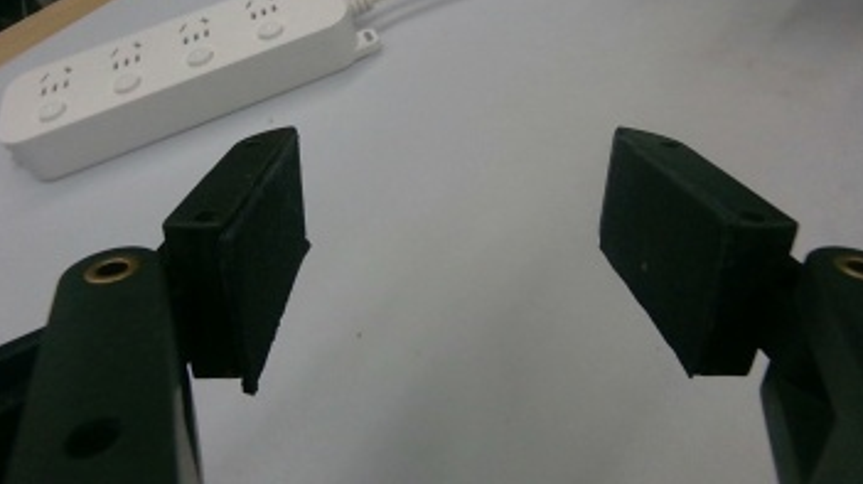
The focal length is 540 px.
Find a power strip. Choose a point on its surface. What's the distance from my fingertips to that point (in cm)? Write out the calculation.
Where the fingertips would meet: pixel (441, 166), depth: about 10.8 cm
Power strip: pixel (175, 67), depth: about 29.9 cm
Forward = object depth - fingertip depth = 29.9 - 10.8 = 19.1 cm
Right of the fingertips: about -14.1 cm
Down from the fingertips: about -6.4 cm
Total distance = sqrt(forward^2 + right^2 + down^2) = sqrt(19.1^2 + (-14.1)^2 + (-6.4)^2) = 24.6 cm
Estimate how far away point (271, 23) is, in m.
0.31
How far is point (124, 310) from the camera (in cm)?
6.6
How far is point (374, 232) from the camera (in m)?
0.25
